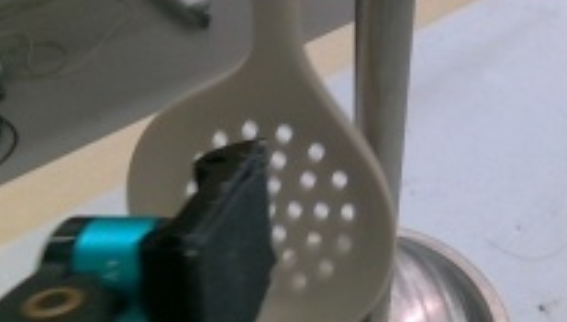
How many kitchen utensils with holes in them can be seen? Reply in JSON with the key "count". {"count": 1}
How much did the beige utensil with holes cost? I can't tell from the photo how much the beige utensil cost.
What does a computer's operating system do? It manages the computer's hardware and lets other programs run on it.
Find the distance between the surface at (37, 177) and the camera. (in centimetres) ~43.7cm
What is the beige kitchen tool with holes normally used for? It is normally used for lifting food out of liquid while letting the liquid drain through the holes.
